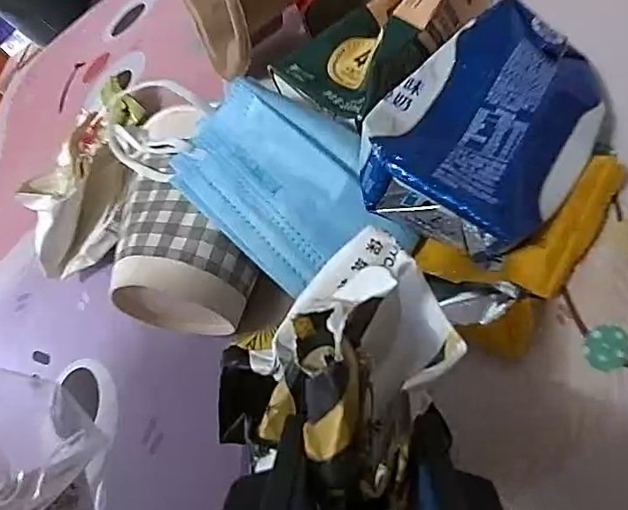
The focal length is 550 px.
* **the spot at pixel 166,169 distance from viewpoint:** 204 mm.
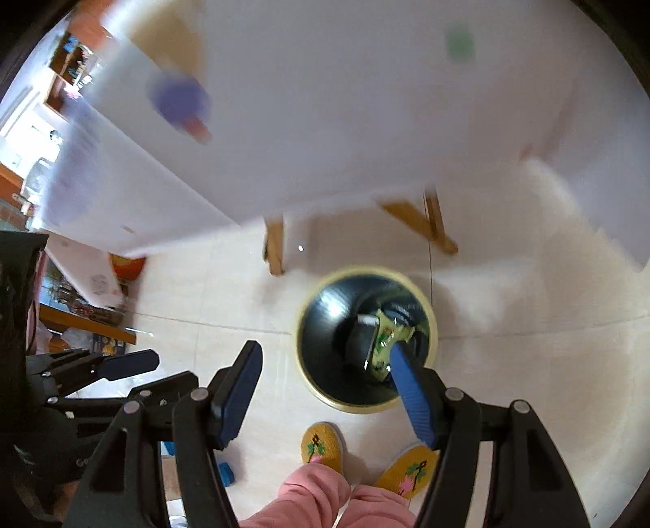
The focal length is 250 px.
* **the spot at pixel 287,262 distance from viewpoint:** 749 mm.
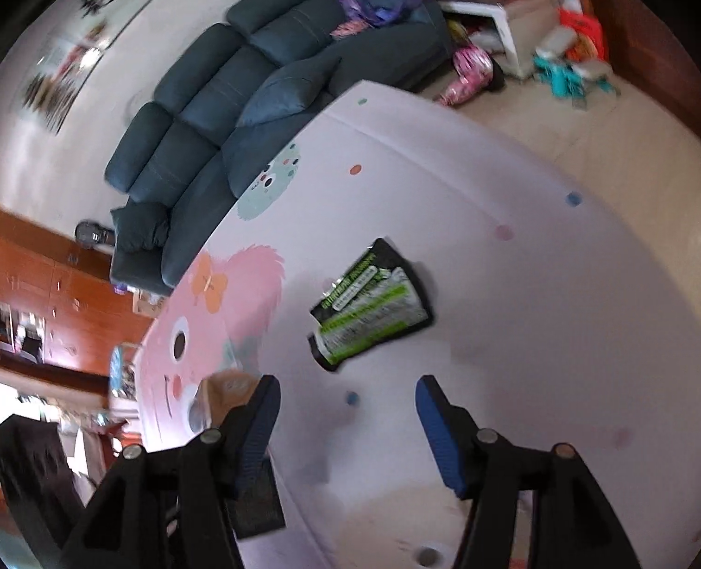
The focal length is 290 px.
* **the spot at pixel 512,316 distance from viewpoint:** 142 mm.
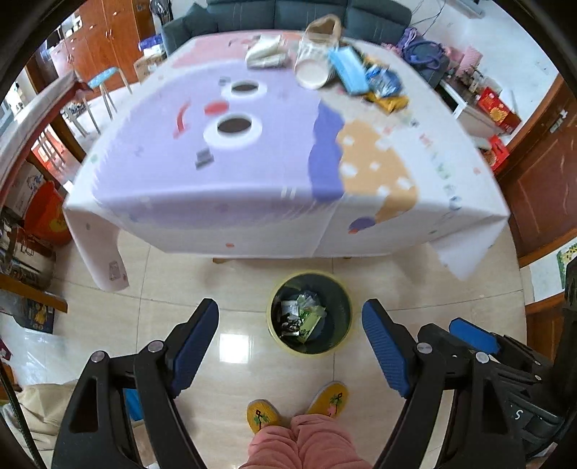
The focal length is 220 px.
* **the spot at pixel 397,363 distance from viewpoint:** 68 mm.
